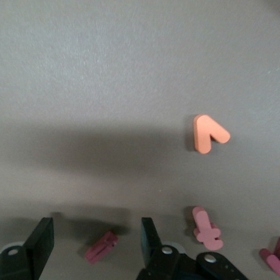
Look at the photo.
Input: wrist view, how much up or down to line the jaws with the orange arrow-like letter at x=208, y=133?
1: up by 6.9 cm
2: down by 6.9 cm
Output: 1
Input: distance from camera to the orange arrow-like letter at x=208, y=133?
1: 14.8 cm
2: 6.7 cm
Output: 1
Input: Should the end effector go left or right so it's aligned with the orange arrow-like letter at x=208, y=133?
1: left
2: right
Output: 2
